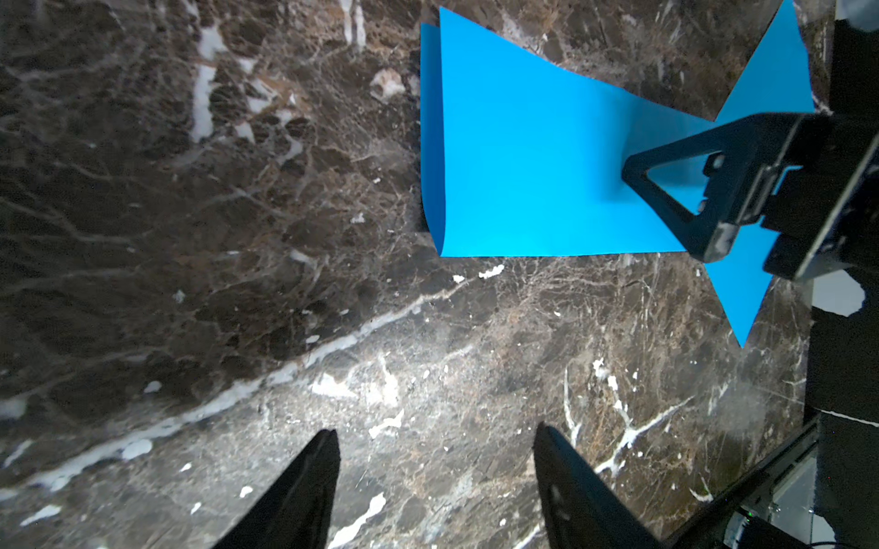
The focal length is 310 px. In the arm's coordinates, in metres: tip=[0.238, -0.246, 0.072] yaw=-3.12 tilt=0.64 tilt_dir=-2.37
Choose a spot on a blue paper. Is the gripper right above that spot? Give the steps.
Blue paper: pixel (532, 132)
Spot straight below the gripper: (374, 374)
Offset right in the image ≈ 0.095 m
Offset up in the image ≈ 0.118 m
Image right, in the arm's axes = (cos(yaw), sin(yaw)) = (cos(-3.12), sin(-3.12)) = (-1.000, -0.022)
Image up, in the arm's axes = (-sin(yaw), cos(yaw)) = (0.022, -1.000)
Move = offset right * image right + offset up * image up = 0.095 * (-1.000, -0.022) + 0.118 * (0.022, -1.000) = (-0.092, -0.120) m
Target = tip + move = (0.238, -0.246) + (-0.092, -0.120) = (0.146, -0.366) m
Distance to move = sqrt((-0.092)^2 + (-0.120)^2) = 0.151 m
Lined up (within 0.02 m)? 0.151 >= 0.02, so no
